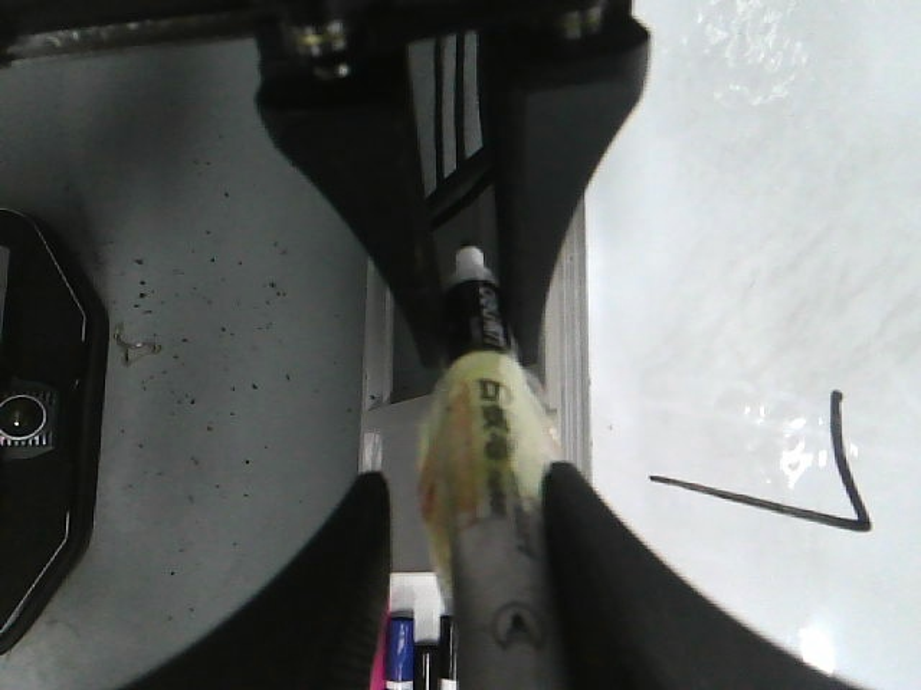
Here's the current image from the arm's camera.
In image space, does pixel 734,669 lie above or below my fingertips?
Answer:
below
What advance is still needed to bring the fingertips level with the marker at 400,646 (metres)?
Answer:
about 0.206 metres
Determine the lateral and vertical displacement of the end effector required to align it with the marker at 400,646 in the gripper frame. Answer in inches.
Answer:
left by 1.3 inches, down by 9.0 inches
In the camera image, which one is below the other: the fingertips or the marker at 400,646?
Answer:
the marker at 400,646
